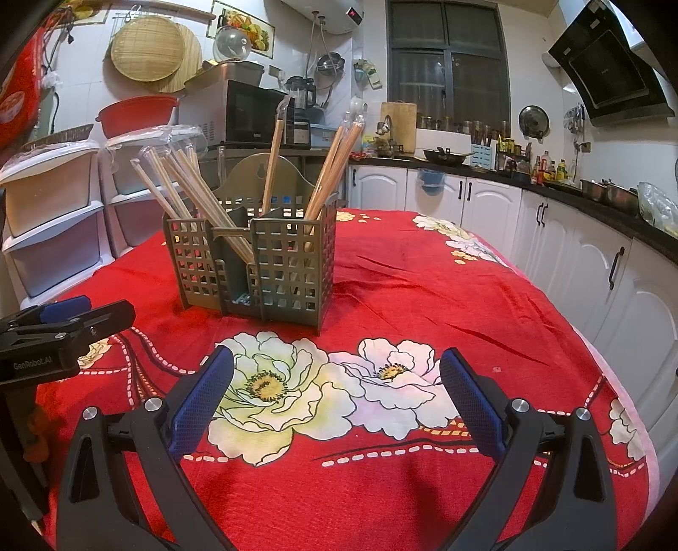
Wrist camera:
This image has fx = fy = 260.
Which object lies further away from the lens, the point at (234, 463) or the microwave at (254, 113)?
microwave at (254, 113)

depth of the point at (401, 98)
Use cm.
197.7

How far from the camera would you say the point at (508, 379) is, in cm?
17.3

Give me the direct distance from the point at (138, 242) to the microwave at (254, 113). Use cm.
66.1

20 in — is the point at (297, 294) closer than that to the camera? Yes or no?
yes

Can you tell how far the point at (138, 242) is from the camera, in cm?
61.7

